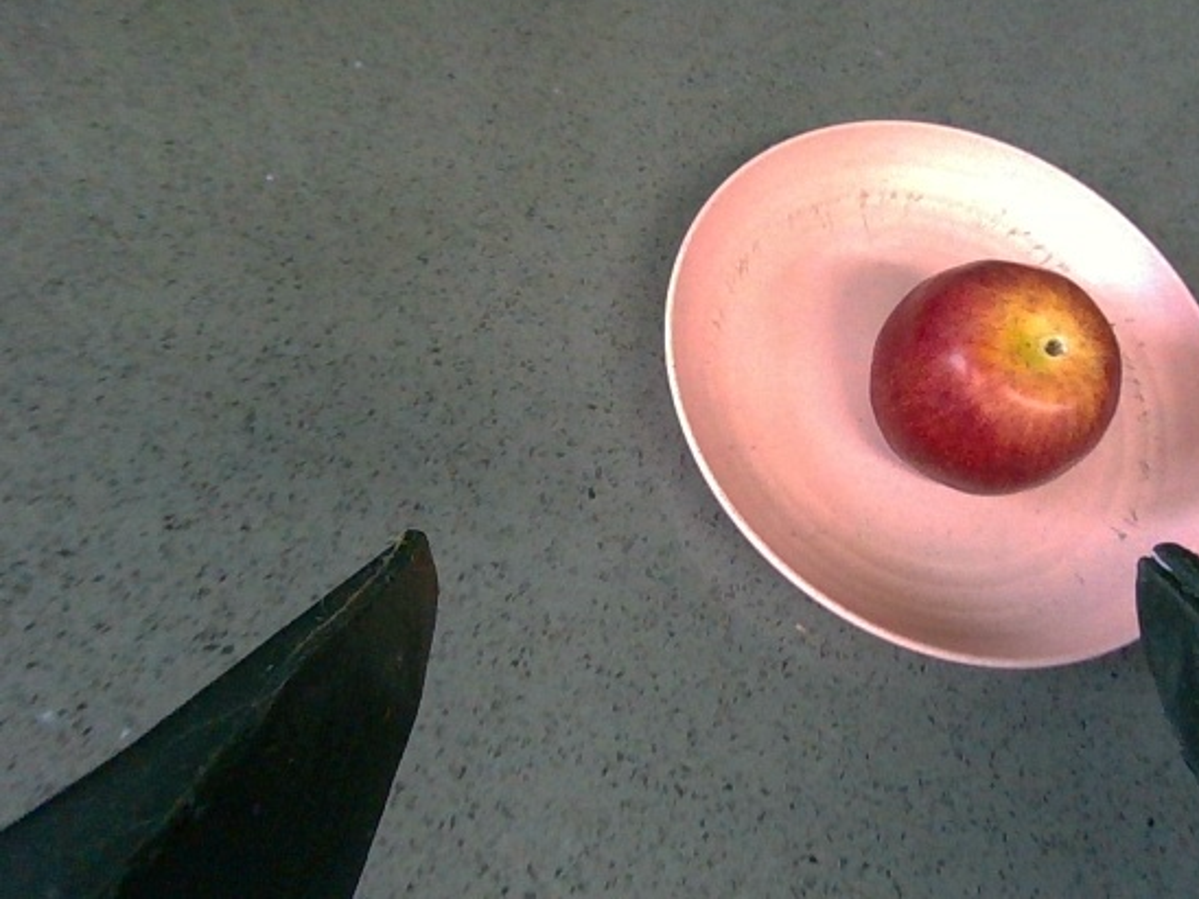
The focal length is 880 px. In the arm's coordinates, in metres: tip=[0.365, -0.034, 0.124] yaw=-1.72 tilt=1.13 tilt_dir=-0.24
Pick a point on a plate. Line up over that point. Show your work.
Plate: at (799, 254)
Spot straight below the gripper: (591, 809)
Error right in the image ≈ 0.065 m
Error up in the image ≈ 0.205 m
Image right, in the arm's axes = (cos(yaw), sin(yaw)) = (cos(-1.72), sin(-1.72)) = (-0.149, -0.989)
Image up, in the arm's axes = (-sin(yaw), cos(yaw)) = (0.989, -0.149)
Move = error right × image right + error up × image up = 0.065 × (-0.149, -0.989) + 0.205 × (0.989, -0.149) = (0.193, -0.095) m
Target = tip + move = (0.365, -0.034) + (0.193, -0.095) = (0.558, -0.129) m
Distance to move = √(0.193² + (-0.095)²) = 0.215 m
Lined up before the move (within 0.02 m)? 0.215 ≥ 0.02, so no
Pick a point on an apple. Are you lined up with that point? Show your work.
Apple: at (994, 364)
Spot straight below the gripper: (591, 809)
Error right in the image ≈ 0.106 m
Error up in the image ≈ 0.119 m
Image right, in the arm's axes = (cos(yaw), sin(yaw)) = (cos(-1.72), sin(-1.72)) = (-0.149, -0.989)
Image up, in the arm's axes = (-sin(yaw), cos(yaw)) = (0.989, -0.149)
Move = error right × image right + error up × image up = 0.106 × (-0.149, -0.989) + 0.119 × (0.989, -0.149) = (0.102, -0.123) m
Target = tip + move = (0.365, -0.034) + (0.102, -0.123) = (0.467, -0.157) m
Distance to move = √(0.102² + (-0.123)²) = 0.160 m
Lined up (within 0.02 m)? 0.160 ≥ 0.02, so no
